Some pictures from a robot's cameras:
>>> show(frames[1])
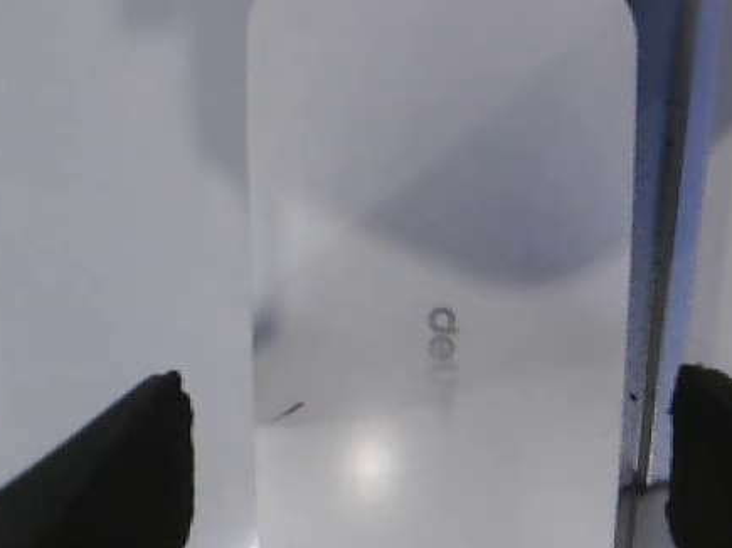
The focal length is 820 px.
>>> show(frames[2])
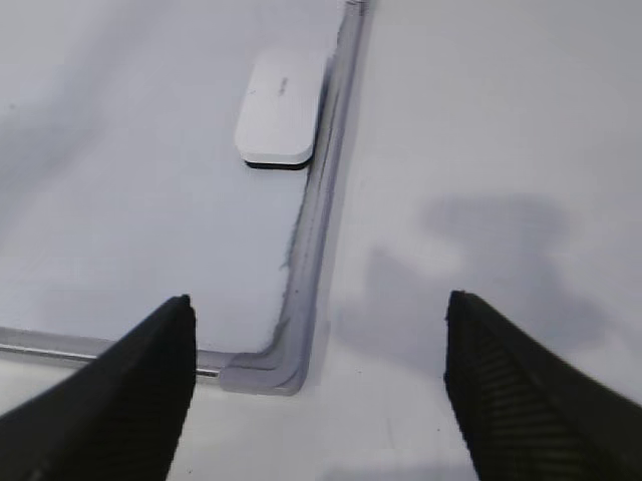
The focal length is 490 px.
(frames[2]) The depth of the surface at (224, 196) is 391 millimeters.
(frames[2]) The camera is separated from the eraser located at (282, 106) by 413 millimeters.
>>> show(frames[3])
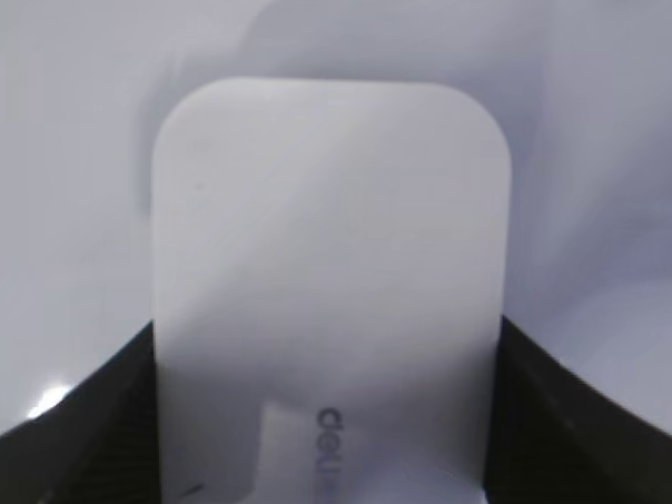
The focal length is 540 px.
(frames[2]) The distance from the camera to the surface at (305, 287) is 339 millimeters.
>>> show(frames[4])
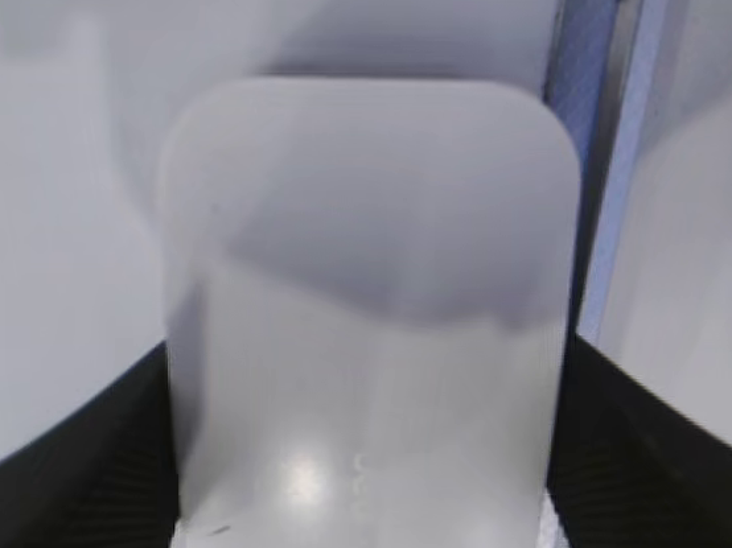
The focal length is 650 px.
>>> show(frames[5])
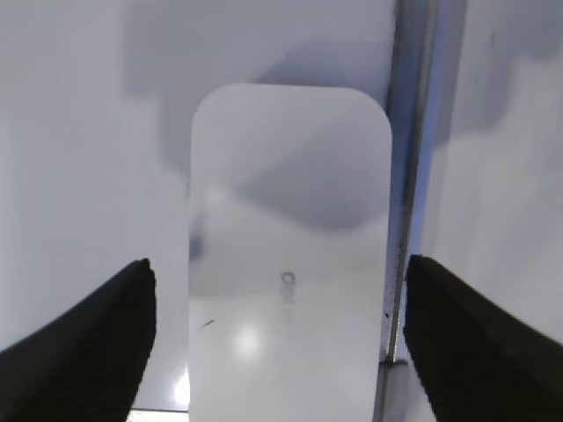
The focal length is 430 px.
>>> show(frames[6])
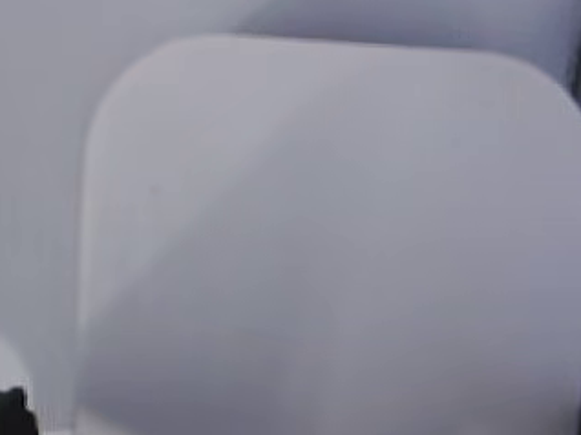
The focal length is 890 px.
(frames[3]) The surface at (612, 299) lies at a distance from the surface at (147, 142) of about 122 millimeters.
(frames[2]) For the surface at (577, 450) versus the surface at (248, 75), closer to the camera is the surface at (577, 450).
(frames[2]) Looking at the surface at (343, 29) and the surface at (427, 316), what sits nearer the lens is the surface at (427, 316).
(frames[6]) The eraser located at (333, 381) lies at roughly 110 millimeters from the camera.
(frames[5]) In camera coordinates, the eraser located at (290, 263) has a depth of 137 millimeters.
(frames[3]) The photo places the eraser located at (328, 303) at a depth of 96 millimeters.
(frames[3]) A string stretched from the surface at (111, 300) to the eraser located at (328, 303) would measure 66 millimeters.
